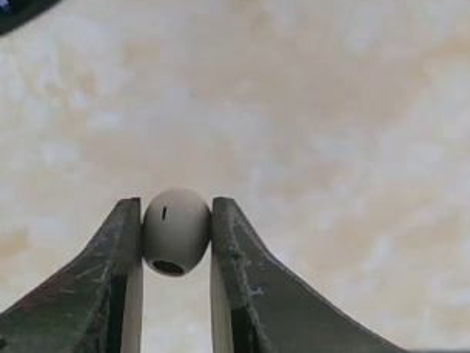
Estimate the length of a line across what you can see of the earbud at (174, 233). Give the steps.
True size: about 1.8 cm
Edge pixels: (170, 274), (179, 189)
Apparent size = sqrt((179 - 170)^2 + (274 - 189)^2) = 85 px
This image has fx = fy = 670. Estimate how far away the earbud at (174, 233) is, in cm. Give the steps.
Depth = focal length * true size / apparent size = 670 * 1.8 / 85 = 14.2 cm
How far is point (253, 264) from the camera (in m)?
0.101
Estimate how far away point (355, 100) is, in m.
0.290
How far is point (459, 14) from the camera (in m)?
0.286
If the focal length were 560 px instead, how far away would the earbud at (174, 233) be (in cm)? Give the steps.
Depth = focal length * true size / apparent size = 560 * 1.8 / 85 = 11.9 cm
